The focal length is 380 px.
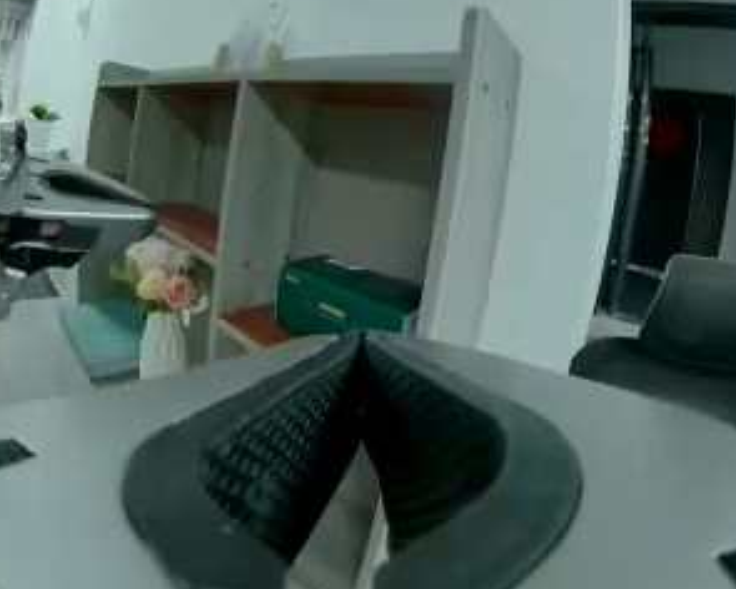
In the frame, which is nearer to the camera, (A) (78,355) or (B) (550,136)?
(B) (550,136)

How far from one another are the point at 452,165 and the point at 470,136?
0.085ft

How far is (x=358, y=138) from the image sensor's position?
432 millimetres

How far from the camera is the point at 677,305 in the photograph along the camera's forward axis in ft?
1.65

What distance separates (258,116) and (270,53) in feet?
0.42

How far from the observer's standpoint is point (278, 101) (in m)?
0.39

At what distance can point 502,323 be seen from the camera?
390mm

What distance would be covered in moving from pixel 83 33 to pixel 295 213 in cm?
169.5

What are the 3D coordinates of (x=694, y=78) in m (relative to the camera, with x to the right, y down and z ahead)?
(2.994, -1.650, 2.343)

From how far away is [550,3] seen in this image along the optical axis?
0.27 meters

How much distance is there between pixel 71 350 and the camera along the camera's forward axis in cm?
71.4

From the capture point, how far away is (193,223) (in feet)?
1.81

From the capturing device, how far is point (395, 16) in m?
0.36

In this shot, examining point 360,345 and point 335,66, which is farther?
point 335,66

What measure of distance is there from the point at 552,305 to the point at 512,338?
53 mm

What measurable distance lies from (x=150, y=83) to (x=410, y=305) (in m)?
0.53

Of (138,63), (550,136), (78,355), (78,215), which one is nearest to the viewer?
(78,215)

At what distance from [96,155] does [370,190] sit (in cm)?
73.3

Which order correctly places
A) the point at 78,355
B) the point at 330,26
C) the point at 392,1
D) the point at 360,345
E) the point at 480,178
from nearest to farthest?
the point at 360,345, the point at 480,178, the point at 392,1, the point at 330,26, the point at 78,355

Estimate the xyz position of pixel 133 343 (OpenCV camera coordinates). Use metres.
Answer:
(-0.485, 0.128, 0.757)

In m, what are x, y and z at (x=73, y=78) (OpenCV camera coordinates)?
(-1.374, -0.861, 1.256)

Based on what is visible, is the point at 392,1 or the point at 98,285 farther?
the point at 98,285

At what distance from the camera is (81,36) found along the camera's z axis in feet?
3.95
